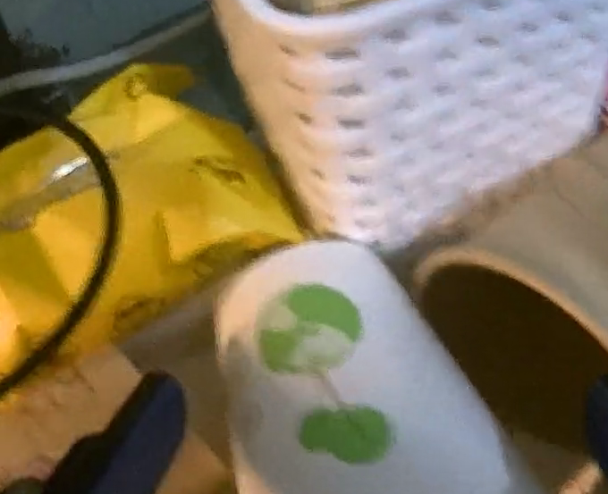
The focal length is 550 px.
Give the pixel coordinates of the white paper cup.

(358, 426)

Does the photo show a yellow bag? (Y/N)

Y

So how far away from us is pixel (445, 289) in this picture (cm)?

13.1

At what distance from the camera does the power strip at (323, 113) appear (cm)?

Not in the image

Where in the image do you see the brown paper cup, and how far from the camera (in cm)?

(572, 274), 10.0 centimeters

Depth of pixel (213, 264) from the viewer (cm)?

15.1

